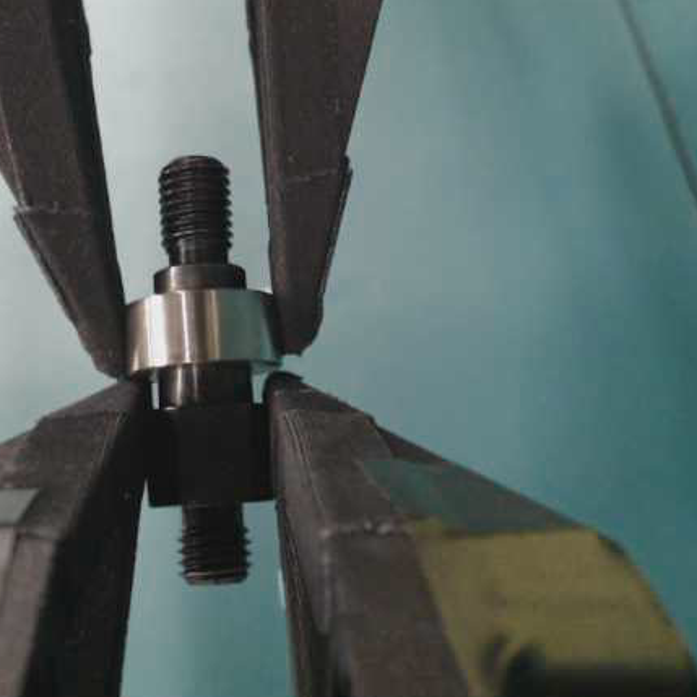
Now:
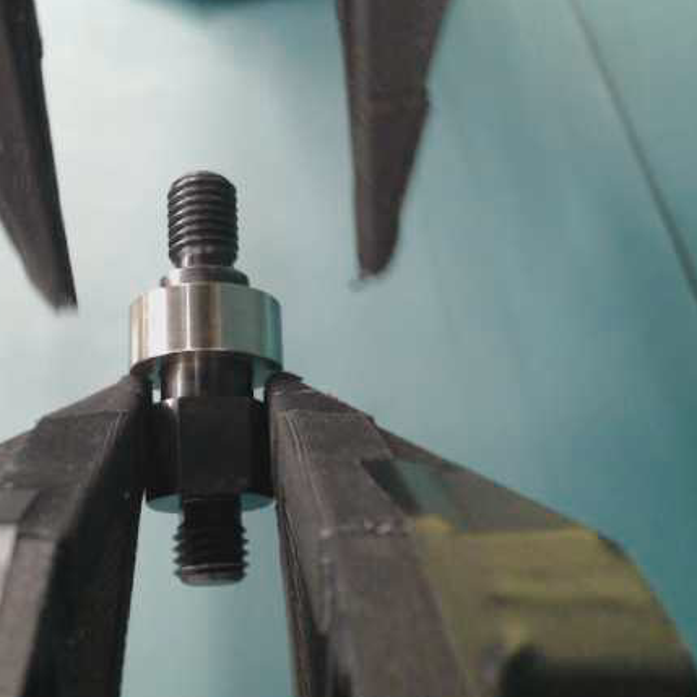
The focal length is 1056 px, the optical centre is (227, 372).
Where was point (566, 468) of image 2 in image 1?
[554, 360]
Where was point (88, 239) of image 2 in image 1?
hidden
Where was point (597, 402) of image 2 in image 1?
[587, 290]
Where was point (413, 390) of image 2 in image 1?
[398, 278]
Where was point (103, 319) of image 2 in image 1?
hidden
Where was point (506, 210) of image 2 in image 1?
[496, 85]
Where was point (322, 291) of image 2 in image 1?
hidden
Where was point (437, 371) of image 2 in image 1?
[423, 258]
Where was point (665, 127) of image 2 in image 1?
out of view
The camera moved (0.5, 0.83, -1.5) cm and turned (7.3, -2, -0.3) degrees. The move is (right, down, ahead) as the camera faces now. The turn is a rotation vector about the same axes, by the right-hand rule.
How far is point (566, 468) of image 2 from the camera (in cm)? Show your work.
In image 1: (554, 360)
Lens distortion: small
Without the rotation = (554, 360) rotated by (-7.3, 2, 0.3) degrees = (597, 498)
Parallax in x = 597 - 566 = 31 px
Pixels from centre = 597 - 227 = 370 px
Depth = (focal length * move right - pixels from centre * move ahead) / parallax = (1056 * 0.5 - 370 * (-1.5)) / 31 = (528 - (-555)) / 31 = 1083 / 31 = 34.9 cm
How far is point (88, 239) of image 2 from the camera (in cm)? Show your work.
In image 1: hidden, so can't triangulate
Depth by eye ~ 45.6 cm
